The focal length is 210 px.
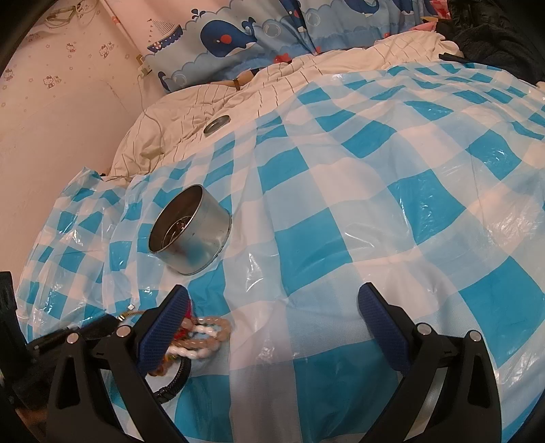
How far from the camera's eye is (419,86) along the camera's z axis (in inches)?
8.70

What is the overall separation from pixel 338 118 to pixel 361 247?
0.230 metres

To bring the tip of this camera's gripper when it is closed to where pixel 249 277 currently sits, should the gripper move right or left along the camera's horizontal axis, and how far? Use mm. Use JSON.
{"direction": "left", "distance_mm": 20}

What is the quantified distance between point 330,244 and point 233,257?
0.086 m

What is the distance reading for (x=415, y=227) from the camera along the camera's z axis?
0.124m

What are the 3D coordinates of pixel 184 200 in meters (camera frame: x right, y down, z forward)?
(-0.111, -0.036, 0.244)

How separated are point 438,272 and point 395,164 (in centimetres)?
9.8

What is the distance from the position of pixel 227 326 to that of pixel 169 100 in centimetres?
102.6

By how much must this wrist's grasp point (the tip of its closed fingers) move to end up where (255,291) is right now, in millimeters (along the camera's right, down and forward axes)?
(-14, 10, 21)

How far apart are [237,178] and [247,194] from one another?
0.072 m

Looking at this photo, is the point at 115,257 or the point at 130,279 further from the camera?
the point at 115,257

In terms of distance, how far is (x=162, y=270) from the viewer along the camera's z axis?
231 mm

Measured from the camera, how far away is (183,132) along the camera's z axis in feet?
2.242

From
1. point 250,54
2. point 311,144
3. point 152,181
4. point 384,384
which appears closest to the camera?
point 384,384

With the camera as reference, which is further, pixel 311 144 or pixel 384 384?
pixel 311 144

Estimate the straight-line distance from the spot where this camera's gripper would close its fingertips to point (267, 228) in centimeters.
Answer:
6.1

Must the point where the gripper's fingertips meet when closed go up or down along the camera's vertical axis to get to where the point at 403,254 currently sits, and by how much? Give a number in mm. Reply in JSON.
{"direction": "up", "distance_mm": 20}

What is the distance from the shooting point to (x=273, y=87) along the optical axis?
564mm

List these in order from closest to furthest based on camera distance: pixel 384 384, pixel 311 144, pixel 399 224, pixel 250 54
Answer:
pixel 384 384
pixel 399 224
pixel 311 144
pixel 250 54

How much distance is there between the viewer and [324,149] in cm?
20.7

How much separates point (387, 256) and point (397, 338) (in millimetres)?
65

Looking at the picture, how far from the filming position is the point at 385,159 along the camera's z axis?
0.159 m

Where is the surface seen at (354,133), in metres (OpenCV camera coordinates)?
(0.096, -0.114, 0.217)

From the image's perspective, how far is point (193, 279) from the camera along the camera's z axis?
7.87 inches

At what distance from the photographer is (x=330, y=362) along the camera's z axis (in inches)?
3.48

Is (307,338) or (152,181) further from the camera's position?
(152,181)

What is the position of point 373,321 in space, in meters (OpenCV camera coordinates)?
(0.048, 0.044, 0.085)
